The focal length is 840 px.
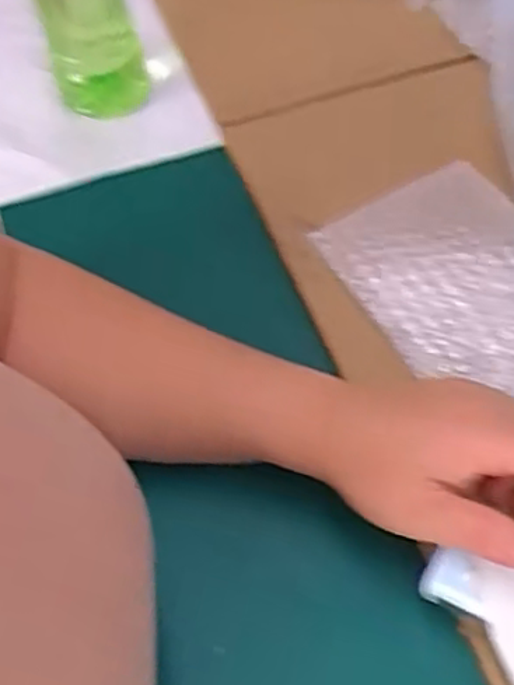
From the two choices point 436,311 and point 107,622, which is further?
point 436,311

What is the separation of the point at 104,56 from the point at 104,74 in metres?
0.028

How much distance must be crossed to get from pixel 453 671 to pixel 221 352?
8.26 inches

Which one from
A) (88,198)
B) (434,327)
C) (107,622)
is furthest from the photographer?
(88,198)

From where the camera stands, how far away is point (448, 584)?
0.396 meters

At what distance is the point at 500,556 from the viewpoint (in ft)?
1.218

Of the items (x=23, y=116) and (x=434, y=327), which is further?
(x=23, y=116)

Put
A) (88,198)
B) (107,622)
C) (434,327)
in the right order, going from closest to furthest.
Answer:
(107,622)
(434,327)
(88,198)

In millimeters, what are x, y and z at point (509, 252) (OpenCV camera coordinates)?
(150, -53, 496)

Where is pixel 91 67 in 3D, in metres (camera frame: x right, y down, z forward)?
(-0.113, -0.188, 0.590)

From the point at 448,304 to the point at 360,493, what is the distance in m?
0.139

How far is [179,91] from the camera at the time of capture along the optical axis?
614mm

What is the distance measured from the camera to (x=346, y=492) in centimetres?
41.1

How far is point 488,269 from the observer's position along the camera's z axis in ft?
1.616

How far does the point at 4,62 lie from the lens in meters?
0.660

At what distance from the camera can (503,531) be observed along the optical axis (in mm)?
372

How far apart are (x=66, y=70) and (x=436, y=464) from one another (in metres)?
0.380

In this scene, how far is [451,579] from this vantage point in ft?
1.296

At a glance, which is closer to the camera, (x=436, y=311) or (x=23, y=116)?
(x=436, y=311)

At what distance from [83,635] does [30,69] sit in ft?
1.595

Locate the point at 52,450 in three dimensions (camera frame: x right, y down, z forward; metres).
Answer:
(-0.077, 0.041, 0.318)

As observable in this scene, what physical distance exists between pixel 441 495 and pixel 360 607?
3.87 inches

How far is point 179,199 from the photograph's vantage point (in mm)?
581
